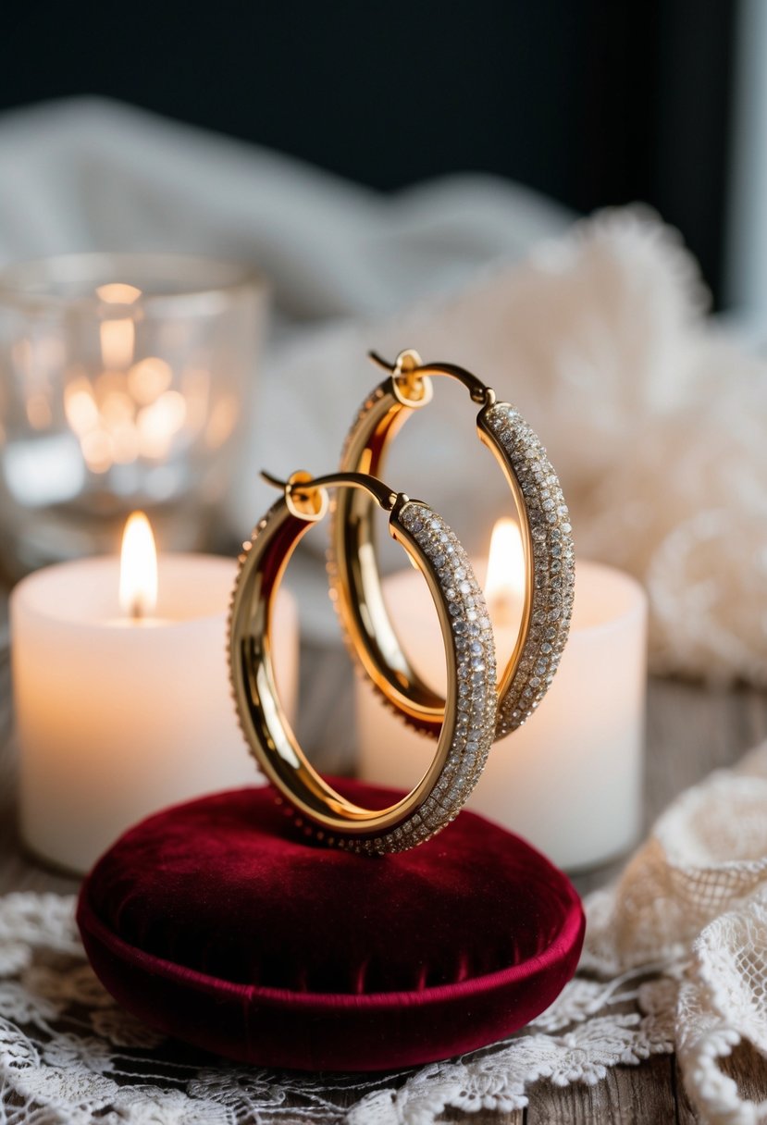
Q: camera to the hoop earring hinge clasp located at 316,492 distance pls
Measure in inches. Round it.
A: It's roughly 12 in from the lens.
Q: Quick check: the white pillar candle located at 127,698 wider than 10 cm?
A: no
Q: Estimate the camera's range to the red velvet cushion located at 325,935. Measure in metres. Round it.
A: 0.28 m, roughly.
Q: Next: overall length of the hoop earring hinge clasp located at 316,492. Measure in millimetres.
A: Roughly 21 mm.
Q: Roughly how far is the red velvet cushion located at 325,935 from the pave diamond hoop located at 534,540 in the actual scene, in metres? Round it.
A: The distance is about 0.06 m.
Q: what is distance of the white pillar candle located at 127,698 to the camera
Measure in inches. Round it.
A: 13 in from the camera.
